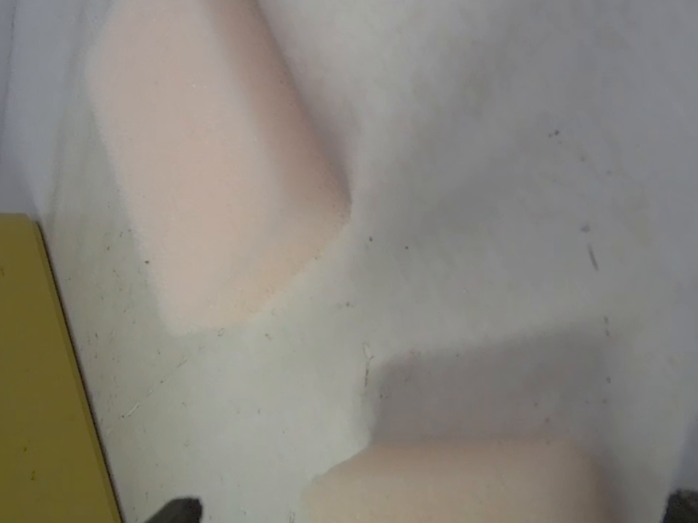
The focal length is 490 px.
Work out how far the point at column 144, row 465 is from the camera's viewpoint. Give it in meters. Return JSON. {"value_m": 0.245}
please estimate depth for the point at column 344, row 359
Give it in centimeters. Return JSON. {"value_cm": 15.7}
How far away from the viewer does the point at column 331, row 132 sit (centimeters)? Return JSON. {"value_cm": 15.6}
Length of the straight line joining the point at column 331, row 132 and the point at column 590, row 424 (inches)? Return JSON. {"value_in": 4.2}
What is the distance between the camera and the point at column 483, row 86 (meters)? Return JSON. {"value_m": 0.119}
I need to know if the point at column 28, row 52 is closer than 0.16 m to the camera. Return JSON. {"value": false}
